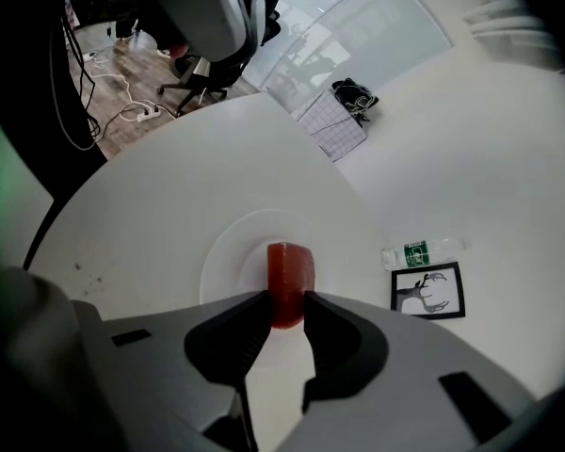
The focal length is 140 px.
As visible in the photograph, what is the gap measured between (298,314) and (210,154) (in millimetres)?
164

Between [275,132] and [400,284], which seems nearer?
[275,132]

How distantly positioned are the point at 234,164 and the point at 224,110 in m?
0.089

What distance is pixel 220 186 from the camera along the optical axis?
12.6 centimetres

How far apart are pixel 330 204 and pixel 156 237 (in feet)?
0.789

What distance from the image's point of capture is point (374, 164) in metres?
0.824

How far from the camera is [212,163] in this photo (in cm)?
12.5

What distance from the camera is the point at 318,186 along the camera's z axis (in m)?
0.233

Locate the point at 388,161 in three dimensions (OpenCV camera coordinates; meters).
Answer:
(0.662, -0.407, 0.716)

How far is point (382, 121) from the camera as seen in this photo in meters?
1.075

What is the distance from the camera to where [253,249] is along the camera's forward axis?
0.130m

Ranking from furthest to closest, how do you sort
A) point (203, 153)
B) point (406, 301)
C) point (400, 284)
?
point (400, 284)
point (406, 301)
point (203, 153)

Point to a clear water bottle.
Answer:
(421, 253)

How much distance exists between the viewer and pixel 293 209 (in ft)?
0.589

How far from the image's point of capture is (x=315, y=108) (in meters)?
1.123

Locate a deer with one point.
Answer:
(427, 291)

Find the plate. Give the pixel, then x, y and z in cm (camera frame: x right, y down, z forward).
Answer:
(225, 254), at (-4.7, 2.4, 11.2)

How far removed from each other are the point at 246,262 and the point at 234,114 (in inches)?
7.43

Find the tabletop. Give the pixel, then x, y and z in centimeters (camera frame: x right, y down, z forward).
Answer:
(167, 189), at (-9.2, -2.8, 9.4)

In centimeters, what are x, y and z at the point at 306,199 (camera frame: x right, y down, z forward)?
(3.5, -3.9, 20.2)

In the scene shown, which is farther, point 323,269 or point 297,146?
point 297,146
